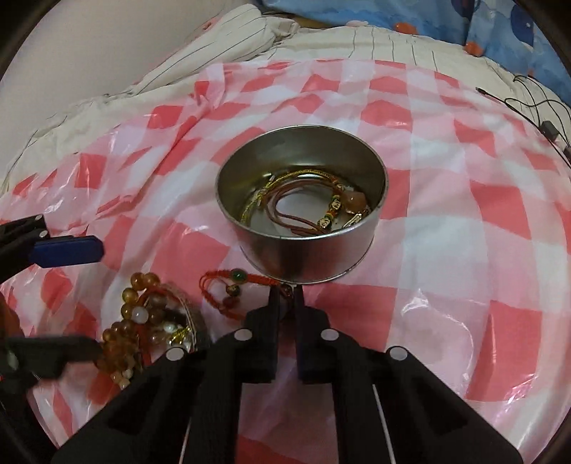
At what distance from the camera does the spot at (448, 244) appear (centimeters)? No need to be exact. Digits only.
11

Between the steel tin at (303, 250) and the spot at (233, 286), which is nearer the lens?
steel tin at (303, 250)

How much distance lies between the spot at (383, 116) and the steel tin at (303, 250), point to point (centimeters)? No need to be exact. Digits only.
19

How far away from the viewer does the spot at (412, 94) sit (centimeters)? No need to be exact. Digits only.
22

